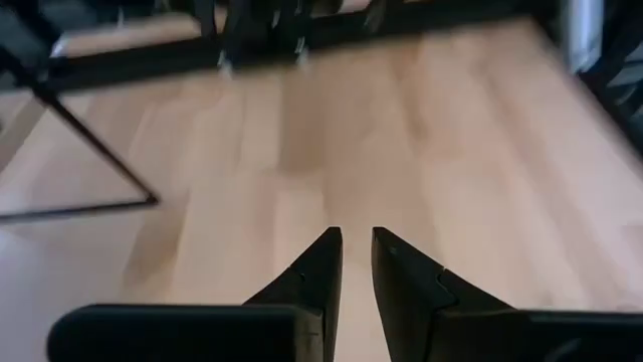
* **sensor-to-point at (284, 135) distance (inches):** 14.3
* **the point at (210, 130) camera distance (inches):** 15.2
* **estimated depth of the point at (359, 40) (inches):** 17.3
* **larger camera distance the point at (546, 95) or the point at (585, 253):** point at (546, 95)
